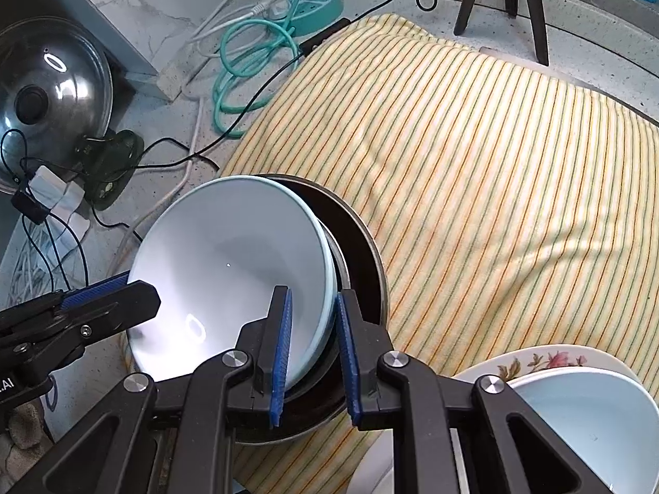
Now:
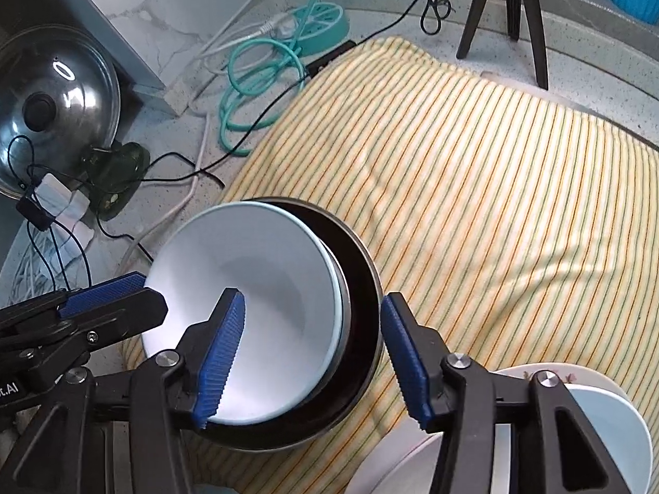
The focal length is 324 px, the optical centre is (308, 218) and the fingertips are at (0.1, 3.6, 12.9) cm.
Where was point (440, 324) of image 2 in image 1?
[445, 305]
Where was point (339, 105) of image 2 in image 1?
[334, 82]
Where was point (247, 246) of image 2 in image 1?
[238, 227]
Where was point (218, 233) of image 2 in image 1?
[208, 214]
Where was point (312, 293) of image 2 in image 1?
[307, 274]
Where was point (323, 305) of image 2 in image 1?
[317, 287]
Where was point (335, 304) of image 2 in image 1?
[326, 286]
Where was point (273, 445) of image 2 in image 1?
[272, 438]
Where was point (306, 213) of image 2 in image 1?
[303, 190]
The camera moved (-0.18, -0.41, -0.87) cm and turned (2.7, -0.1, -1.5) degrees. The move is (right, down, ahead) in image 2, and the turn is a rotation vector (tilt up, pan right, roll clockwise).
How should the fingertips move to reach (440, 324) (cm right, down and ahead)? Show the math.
In image 1: (445, 305)
Lens distortion: too large to triangulate
Depth ≈ 18.5 cm
Right of the camera ≈ 8.3 cm
Down from the camera ≈ 6.8 cm
Offset = (right, down, depth) - fingertips = (8.3, 6.8, 18.5) - (0.1, 3.6, 12.9) = (8.2, 3.2, 5.6) cm
Is that point where the fingertips would close? no
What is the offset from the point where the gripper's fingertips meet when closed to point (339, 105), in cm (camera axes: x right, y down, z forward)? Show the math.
In image 1: (334, 82)
Lens distortion: small
Corrected for the turn = (334, 82) rotated by (-2.7, 0.1, 1.5) degrees = (337, 100)
Shift in y = 100 - 105 = -5 px, too small to triangulate
Depth ≈ 29.8 cm
Right of the camera ≈ 3.0 cm
Down from the camera ≈ -10.9 cm
Offset = (right, down, depth) - fingertips = (3.0, -10.9, 29.8) - (0.1, 3.6, 12.9) = (2.9, -14.5, 16.9) cm
Is that point where the fingertips would close? no
